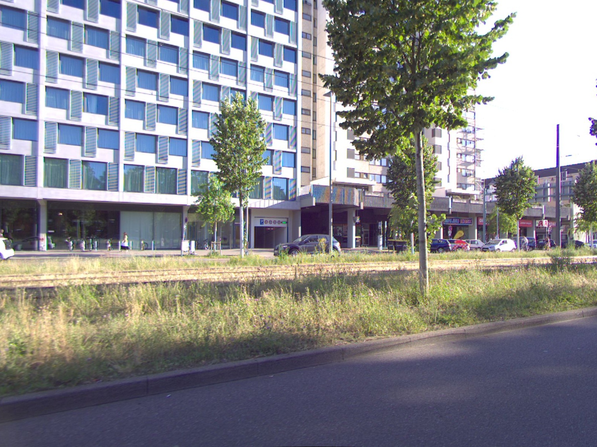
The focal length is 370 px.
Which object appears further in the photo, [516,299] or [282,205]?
[282,205]

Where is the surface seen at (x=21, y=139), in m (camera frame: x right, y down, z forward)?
(-22.00, -6.44, 30.45)

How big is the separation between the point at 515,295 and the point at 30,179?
35.2m

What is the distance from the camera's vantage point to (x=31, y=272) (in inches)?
462

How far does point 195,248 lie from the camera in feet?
118

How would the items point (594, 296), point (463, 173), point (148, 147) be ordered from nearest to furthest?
point (594, 296) < point (148, 147) < point (463, 173)

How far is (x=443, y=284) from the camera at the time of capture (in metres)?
7.57

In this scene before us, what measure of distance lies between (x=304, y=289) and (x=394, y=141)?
3.35 metres

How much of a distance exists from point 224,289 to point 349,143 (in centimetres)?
396

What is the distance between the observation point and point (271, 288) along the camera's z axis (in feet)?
25.5

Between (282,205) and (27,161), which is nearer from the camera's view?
(27,161)

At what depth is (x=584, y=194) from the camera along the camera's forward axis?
29097 millimetres

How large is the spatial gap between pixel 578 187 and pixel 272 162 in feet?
92.8

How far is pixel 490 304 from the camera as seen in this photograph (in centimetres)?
645

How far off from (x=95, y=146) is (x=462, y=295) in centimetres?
3429

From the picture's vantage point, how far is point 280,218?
140ft

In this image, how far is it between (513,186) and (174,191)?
2877cm

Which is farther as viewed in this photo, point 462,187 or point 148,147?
point 462,187

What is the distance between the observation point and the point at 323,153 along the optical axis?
53.1m

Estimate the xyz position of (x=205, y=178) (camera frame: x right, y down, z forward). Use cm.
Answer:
(-917, -425, 3683)

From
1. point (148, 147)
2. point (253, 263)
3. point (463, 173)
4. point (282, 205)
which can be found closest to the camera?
point (253, 263)

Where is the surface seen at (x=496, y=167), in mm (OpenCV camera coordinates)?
(14587, -3945, 26306)

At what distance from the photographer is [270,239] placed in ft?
156
